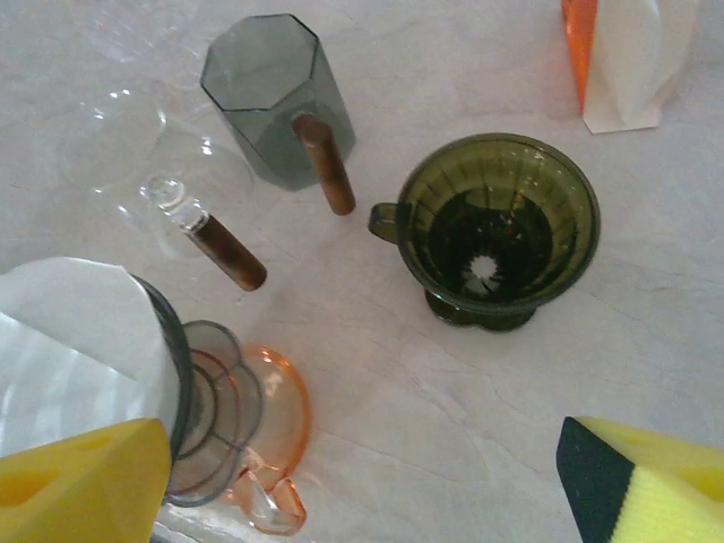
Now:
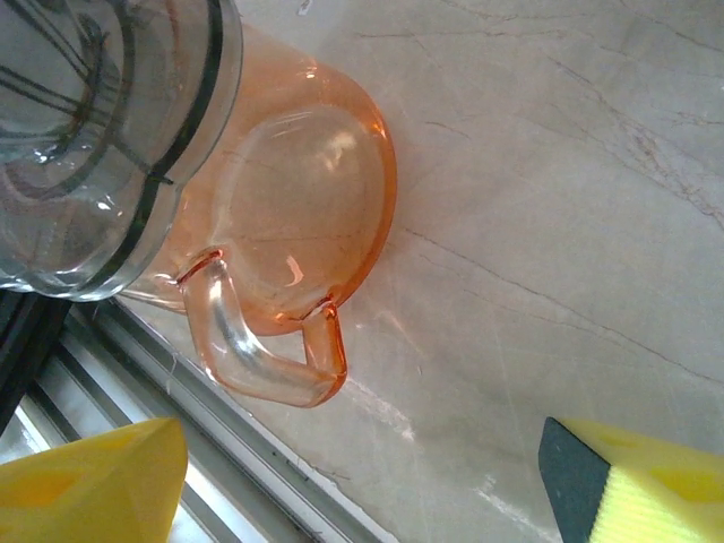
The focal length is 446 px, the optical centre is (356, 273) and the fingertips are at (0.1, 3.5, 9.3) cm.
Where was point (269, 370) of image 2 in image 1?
[279, 519]
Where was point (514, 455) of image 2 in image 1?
[387, 538]
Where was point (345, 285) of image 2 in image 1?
[289, 465]
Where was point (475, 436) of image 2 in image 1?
[367, 533]
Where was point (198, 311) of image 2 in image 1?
[243, 500]
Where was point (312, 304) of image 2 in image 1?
[276, 480]
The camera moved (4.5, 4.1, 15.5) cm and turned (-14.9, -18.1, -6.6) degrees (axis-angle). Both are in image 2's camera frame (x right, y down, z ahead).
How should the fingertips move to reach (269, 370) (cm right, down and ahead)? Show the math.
Match in image 1: (279, 519)
Lens distortion: small
Without the rotation = (279, 519) rotated by (14.9, 18.1, 6.6) degrees = (403, 380)
Parallax in x = 403 − 269 = 134 px
Pixels from centre = 403 − 356 = 47 px
Depth = (focal length × move right − pixels from centre × move ahead) / parallax = (446 × 4.5 − 47 × 15.5) / 134 = (2007 − 728.5) / 134 = 1278.5 / 134 = 9.5 cm
Right of the camera = (x − centre x) × depth / focal length = (269 − 356) × 9.5 / 446 = -1.9 cm
Down from the camera = (y − centre y) × depth / focal length = (370 − 273) × 9.5 / 446 = 2.1 cm
Offset = (right, down, depth) − fingertips = (-1.9, 2.1, 9.5) − (0.1, 3.5, 9.3) = (-2.0, -1.4, 0.2) cm
Between the fingers? maybe
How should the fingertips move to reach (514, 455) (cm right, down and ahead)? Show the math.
Match in image 1: (387, 538)
Lens distortion: small, but there's too little parallax to triangulate reliably
Depth ≈ 13.2 cm
Right of the camera = (x − centre x) × depth / focal length = (514 − 356) × 13.2 / 446 = 4.7 cm
Down from the camera = (y − centre y) × depth / focal length = (455 − 273) × 13.2 / 446 = 5.4 cm
Offset = (right, down, depth) − fingertips = (4.7, 5.4, 13.2) − (0.1, 3.5, 9.3) = (4.6, 1.9, 3.9) cm
Between the fingers? no
